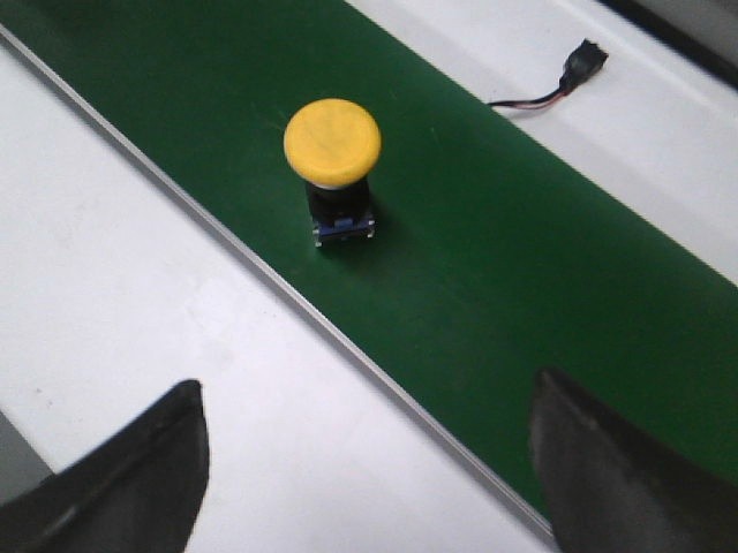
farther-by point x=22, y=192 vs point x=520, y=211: 7.6 centimetres.
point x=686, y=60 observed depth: 40.6 centimetres.
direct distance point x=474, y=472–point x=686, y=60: 32.2 centimetres.
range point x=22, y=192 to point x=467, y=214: 28.1 centimetres.
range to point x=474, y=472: 31.3 centimetres.
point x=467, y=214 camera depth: 28.7 centimetres.
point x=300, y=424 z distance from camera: 32.0 centimetres.
